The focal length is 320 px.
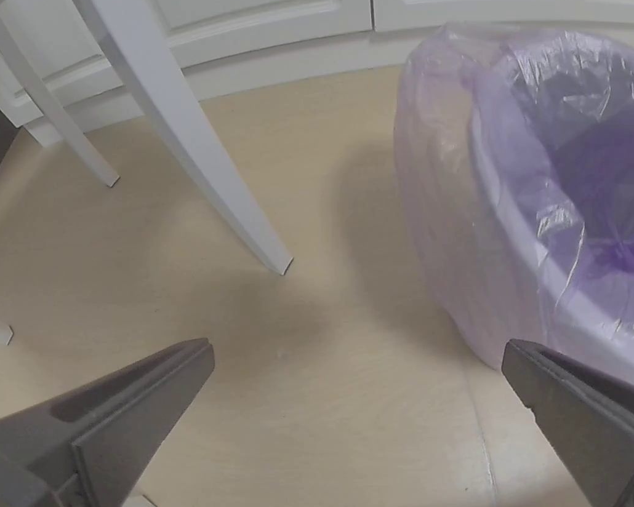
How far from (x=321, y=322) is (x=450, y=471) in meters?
0.201

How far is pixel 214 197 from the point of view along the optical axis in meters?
0.240

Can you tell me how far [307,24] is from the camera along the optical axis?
425mm

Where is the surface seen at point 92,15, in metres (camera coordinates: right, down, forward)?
(-0.108, -0.101, 0.104)

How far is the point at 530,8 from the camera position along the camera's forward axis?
37.2 centimetres

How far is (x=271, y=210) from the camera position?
0.425 metres

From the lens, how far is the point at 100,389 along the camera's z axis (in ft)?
0.219

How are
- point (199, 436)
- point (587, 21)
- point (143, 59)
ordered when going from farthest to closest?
point (587, 21), point (199, 436), point (143, 59)

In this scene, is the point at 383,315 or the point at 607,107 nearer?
the point at 607,107

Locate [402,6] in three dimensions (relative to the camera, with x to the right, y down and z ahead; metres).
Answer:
(0.128, -0.386, 0.393)

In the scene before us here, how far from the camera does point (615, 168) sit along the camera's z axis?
0.591ft

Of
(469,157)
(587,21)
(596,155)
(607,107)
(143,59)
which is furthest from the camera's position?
(587,21)

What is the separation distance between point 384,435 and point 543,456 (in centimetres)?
16.2

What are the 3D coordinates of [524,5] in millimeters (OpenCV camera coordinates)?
(356, -418, 368)

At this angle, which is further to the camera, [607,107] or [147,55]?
[607,107]

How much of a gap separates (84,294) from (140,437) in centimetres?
46.8

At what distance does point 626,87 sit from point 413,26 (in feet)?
1.276

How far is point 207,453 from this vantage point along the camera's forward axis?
31.8cm

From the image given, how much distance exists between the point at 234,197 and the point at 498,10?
1.753 feet

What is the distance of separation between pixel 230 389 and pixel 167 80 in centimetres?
30.6

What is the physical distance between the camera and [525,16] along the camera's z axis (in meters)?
0.389

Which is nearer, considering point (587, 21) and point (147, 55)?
point (147, 55)

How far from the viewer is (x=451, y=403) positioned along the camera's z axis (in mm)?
293
